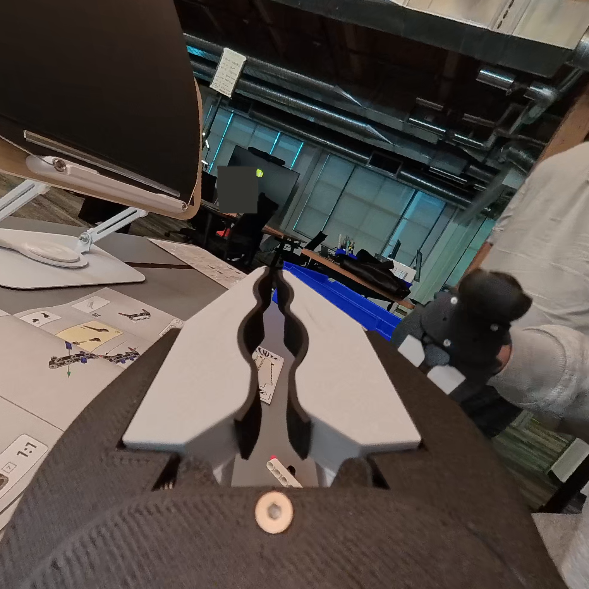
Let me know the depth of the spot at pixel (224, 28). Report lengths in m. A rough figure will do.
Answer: approximately 4.89 m
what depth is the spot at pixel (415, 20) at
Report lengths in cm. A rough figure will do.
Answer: approximately 241 cm
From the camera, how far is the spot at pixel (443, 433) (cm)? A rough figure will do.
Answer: approximately 7 cm
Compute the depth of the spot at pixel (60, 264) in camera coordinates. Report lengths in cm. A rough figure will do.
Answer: approximately 40 cm
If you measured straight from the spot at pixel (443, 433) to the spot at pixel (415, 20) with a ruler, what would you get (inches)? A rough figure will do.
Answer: approximately 127 in
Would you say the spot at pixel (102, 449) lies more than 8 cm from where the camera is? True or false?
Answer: false
